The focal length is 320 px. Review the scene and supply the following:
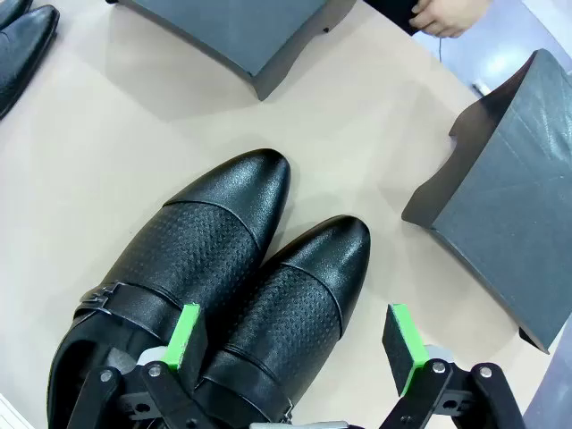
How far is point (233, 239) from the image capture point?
209 mm

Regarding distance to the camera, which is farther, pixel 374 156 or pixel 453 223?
pixel 374 156

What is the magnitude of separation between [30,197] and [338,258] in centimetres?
27.8

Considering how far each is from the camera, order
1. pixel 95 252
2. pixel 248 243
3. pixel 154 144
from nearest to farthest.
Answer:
pixel 248 243 < pixel 95 252 < pixel 154 144

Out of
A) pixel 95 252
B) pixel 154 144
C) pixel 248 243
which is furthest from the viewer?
pixel 154 144

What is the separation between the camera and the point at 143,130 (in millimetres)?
259

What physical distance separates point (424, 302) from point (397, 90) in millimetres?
215

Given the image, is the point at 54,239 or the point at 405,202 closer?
the point at 54,239

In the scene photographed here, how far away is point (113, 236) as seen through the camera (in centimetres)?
24.2

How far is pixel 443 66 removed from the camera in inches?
12.85

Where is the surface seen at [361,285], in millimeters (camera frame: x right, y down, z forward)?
(58, 50, 243)

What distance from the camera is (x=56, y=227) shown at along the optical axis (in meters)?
0.234

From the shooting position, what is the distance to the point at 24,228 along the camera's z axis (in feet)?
0.746

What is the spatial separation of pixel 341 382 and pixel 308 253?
0.127m

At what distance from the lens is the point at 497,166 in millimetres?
222

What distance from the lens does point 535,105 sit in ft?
0.713

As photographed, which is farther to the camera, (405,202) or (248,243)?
(405,202)

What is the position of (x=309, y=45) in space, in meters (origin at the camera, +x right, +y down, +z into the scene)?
(0.023, -0.181, 0.298)

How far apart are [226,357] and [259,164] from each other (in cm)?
13.4

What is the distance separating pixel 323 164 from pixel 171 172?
5.20 inches

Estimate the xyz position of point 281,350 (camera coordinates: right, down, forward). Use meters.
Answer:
(-0.003, 0.077, 0.181)

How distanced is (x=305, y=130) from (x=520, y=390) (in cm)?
40.1

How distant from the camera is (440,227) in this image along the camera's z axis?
8.87 inches
